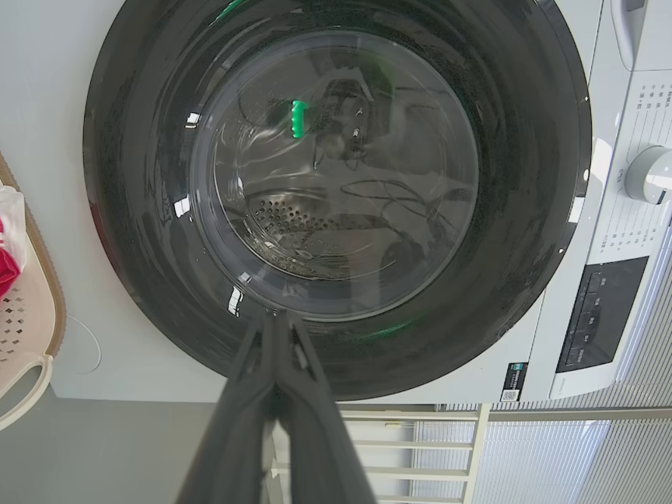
Checking: how far is the bare steel drum @ 294,231 from my camera right now?
Answer:
16.3 inches
Give the depth of the white knob @ 656,174 relative to the camera.
Answer:
13.8 inches
Taking depth into account, what's the distance between the surface at 393,355 and the bare steel drum @ 294,231?
Answer:
6.7 inches
What depth does the camera see the surface at 150,136 at?
Answer:
12.9 inches
The surface at 423,338 is how far from the camera?
Answer:
15.8 inches
Can you tell how far the surface at 625,298 is from the camera?
Answer:
16.6 inches
Can you tell how far the surface at 524,204 is from the camera?
Answer:
13.7 inches
